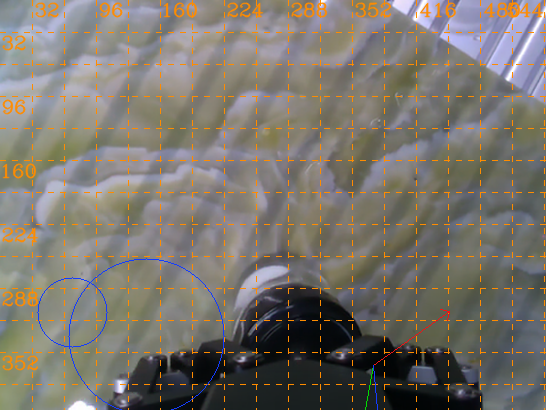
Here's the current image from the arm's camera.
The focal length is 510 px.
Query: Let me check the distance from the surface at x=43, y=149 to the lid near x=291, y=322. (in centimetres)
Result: Approximately 22 cm
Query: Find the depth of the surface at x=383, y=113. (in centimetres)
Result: Approximately 35 cm
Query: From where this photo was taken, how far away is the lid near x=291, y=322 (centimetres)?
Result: Approximately 21 cm
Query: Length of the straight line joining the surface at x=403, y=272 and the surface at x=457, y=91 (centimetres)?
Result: Approximately 13 cm
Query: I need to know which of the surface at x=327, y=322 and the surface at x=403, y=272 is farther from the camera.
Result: The surface at x=403, y=272
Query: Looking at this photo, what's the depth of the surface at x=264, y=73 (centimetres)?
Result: Approximately 35 cm
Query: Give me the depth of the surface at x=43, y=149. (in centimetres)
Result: Approximately 34 cm
